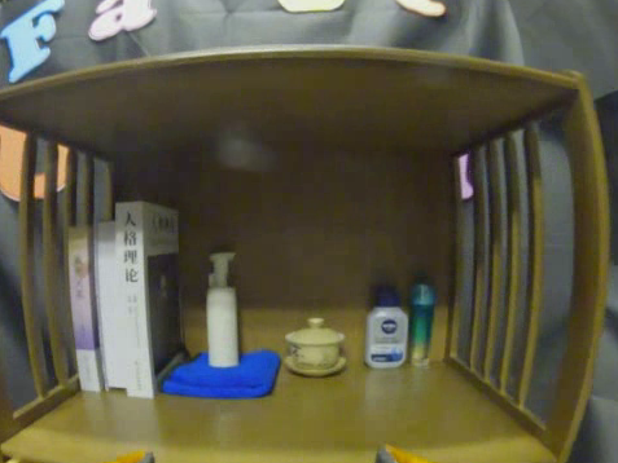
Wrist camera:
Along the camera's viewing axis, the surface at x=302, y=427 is 38.1 cm out.
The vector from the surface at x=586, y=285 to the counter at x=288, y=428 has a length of 32.6 cm.
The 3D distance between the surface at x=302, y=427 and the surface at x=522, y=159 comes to 42.4 cm.
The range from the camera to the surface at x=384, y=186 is 63.5 cm.
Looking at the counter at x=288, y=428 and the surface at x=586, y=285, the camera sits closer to the surface at x=586, y=285.
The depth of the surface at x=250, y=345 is 61.8 cm.
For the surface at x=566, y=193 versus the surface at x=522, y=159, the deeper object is the surface at x=566, y=193.
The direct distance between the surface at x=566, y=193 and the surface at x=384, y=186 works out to 55.3 cm.
